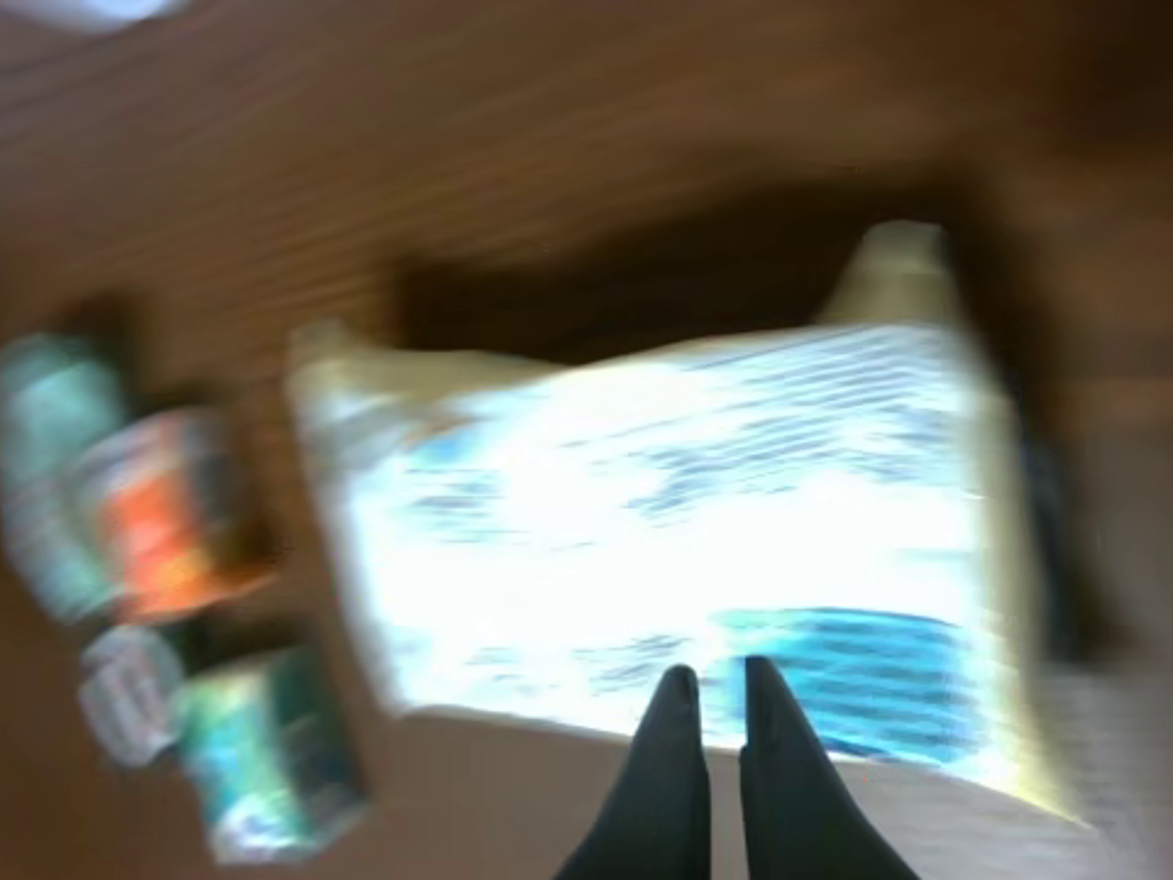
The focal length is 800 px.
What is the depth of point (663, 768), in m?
0.069
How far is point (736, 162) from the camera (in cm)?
21.2
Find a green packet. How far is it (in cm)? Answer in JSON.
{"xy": [262, 746], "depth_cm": 29.7}
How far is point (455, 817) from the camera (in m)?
0.302
